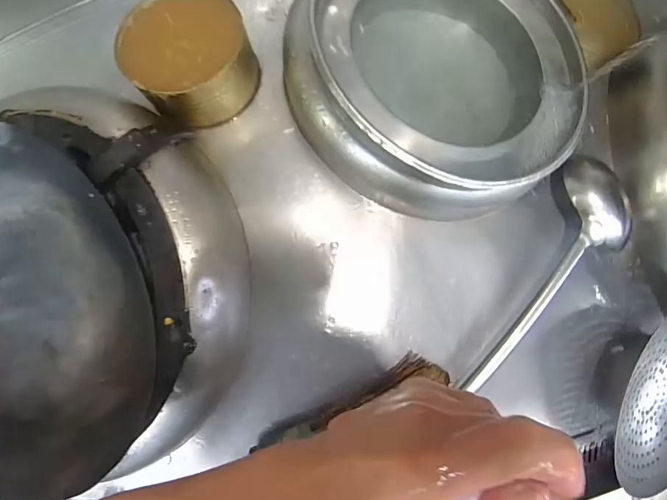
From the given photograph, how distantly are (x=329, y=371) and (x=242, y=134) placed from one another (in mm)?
336

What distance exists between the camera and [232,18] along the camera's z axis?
0.479 m

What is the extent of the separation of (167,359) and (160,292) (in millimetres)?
73

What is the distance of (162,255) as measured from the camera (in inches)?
17.68

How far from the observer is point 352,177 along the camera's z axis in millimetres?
553

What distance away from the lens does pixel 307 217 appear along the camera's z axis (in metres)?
1.251

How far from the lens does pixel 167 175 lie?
0.470 meters

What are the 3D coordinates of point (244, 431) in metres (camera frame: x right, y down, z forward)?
(-0.111, 0.238, 0.556)

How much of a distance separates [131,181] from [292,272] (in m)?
0.234

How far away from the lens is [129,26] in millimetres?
470

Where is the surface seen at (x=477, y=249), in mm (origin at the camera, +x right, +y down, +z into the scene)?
(197, -6, 597)

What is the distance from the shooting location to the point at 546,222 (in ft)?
1.987

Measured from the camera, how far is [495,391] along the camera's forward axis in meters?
0.562

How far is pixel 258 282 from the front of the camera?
1.903ft

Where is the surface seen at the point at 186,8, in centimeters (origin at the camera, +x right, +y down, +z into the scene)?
(-15.3, -29.9, 47.7)

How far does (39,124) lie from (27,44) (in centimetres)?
30.0
